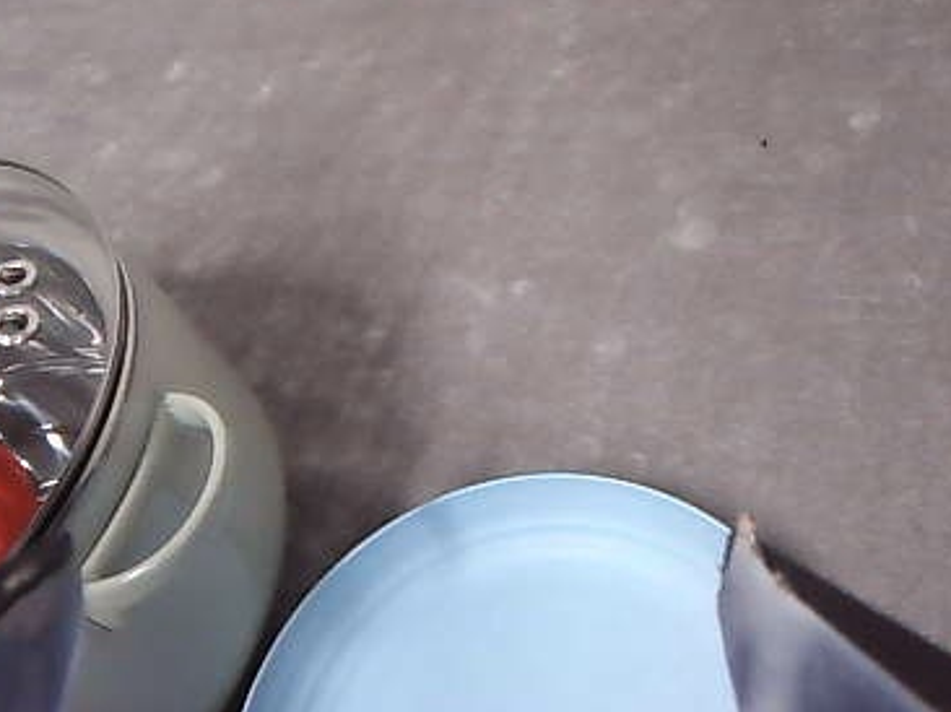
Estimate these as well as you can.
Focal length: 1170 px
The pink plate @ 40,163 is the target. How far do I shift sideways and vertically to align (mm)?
not visible
